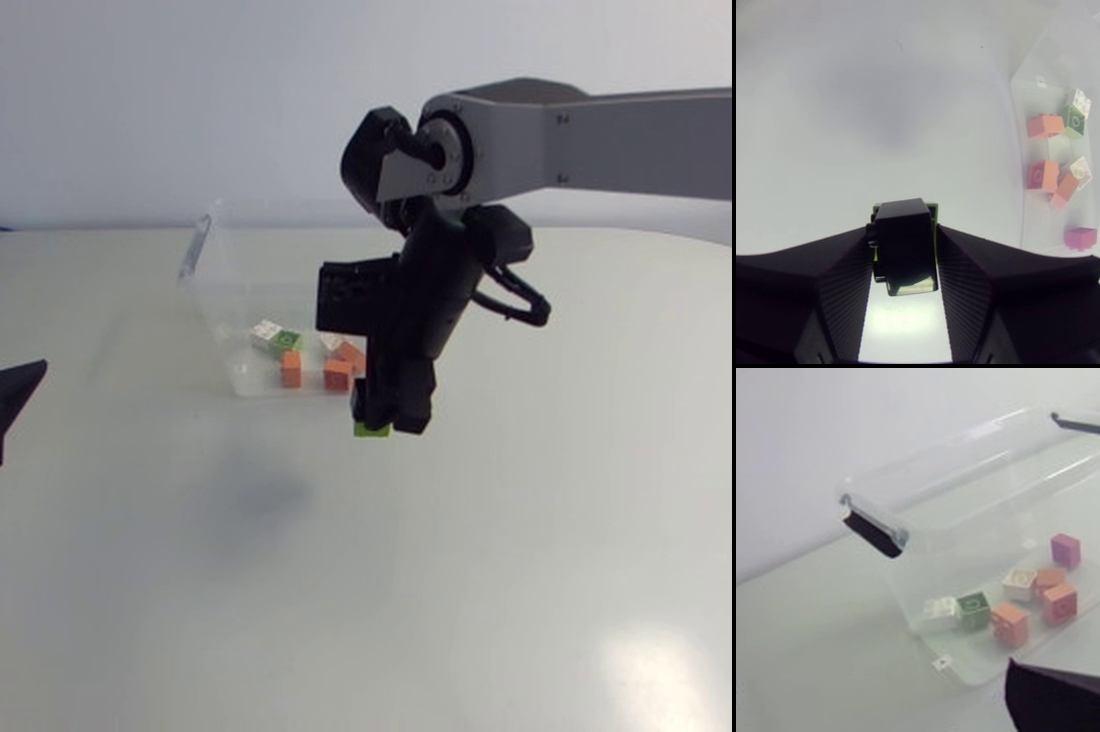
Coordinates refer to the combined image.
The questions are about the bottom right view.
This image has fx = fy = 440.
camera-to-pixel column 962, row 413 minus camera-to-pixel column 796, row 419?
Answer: Pixel column 962, row 413 sits 14.0 centimetres further back.
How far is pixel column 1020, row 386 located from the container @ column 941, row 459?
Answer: It's about 47.6 centimetres.
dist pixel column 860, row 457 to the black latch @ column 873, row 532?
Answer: About 40.7 centimetres.
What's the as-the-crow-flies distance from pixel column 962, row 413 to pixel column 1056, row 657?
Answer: Somewhere around 53.6 centimetres.
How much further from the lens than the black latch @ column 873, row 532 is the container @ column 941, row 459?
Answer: 11.6 centimetres more distance.
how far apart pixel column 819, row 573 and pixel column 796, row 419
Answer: Approximately 24.8 centimetres.
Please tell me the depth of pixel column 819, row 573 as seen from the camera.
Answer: About 65.4 centimetres.
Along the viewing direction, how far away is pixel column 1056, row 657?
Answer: Maybe 39.5 centimetres.
